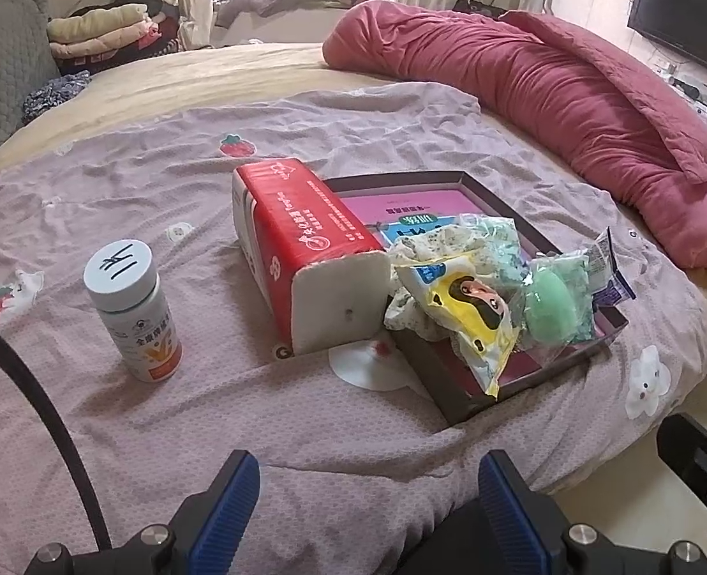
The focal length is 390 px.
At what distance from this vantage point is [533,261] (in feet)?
1.004

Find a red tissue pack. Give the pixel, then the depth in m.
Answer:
(307, 250), 0.258 m

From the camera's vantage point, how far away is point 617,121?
60.7 cm

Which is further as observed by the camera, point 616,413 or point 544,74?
point 544,74

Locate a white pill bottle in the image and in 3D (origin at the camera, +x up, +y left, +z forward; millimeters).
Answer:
(134, 314), at (-12, 140, 223)

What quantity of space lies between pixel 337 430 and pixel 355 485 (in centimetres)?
4.0

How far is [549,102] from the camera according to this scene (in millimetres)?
737

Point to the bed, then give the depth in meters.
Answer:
(77,435), 0.221 meters

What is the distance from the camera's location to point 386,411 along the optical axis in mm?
266

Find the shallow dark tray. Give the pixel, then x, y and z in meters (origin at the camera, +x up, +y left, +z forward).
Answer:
(543, 374), at (-0.066, -0.152, 0.281)

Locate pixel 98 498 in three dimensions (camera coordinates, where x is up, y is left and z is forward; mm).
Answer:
(-129, 172, 190)

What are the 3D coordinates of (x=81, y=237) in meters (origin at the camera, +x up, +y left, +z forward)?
(0.076, 0.337, 0.401)

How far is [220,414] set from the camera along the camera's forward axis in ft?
0.825

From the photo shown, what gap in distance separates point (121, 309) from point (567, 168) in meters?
0.850

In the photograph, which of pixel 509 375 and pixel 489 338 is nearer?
pixel 489 338

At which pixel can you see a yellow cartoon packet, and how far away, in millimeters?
[479, 320], 252 millimeters

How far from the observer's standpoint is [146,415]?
24.4cm

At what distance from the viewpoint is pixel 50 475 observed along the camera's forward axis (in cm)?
19.1

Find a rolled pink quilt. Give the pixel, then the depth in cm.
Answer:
(568,96), 69.2 cm

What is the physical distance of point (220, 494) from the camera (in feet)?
0.284

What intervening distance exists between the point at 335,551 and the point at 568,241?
461mm

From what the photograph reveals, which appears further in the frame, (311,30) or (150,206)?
(311,30)

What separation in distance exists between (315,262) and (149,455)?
17.1 cm
